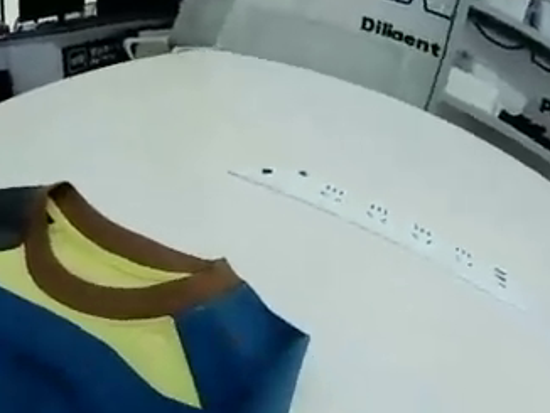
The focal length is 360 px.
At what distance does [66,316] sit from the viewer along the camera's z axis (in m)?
0.149

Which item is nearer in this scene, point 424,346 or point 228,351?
point 228,351

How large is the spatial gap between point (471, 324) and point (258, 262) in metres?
0.153

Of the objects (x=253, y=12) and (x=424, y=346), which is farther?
(x=253, y=12)

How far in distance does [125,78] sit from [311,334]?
562mm

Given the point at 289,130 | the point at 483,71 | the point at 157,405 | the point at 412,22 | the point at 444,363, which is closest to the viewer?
the point at 157,405

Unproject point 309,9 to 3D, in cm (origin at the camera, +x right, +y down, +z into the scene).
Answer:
(27.6, -137.5, 218.2)

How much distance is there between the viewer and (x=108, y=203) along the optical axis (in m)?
0.243

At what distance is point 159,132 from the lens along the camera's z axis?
365 mm

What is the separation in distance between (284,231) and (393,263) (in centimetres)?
8.2

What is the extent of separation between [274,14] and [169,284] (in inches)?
36.92

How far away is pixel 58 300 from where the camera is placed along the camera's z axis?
0.156m

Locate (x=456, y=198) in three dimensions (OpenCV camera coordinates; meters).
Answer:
(0.210, -0.020, 0.379)

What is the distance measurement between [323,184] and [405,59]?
0.731 metres

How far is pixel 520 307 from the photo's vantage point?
24.0 centimetres

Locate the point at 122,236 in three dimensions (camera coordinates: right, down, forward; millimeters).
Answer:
(-92, 16, 203)

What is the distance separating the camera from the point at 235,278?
19.4 cm

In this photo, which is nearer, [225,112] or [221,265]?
[221,265]

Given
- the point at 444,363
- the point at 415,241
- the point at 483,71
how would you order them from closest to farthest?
the point at 444,363 < the point at 415,241 < the point at 483,71

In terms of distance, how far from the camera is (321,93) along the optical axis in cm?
64.3

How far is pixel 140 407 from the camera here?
120 millimetres

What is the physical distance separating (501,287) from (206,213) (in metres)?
0.251

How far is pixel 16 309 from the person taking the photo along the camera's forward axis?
0.457ft
